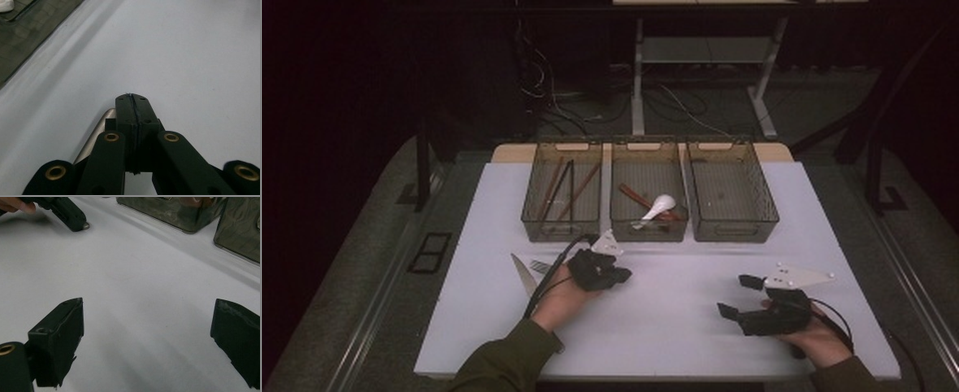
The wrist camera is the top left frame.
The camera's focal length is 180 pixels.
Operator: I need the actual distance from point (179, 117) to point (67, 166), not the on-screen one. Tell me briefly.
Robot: About 8.3 cm.
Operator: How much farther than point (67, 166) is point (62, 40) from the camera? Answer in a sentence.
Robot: I'd say 7.8 cm.
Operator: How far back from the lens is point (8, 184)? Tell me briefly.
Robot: 8.7 cm, roughly.
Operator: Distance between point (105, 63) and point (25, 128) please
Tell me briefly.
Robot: About 6.9 cm apart.
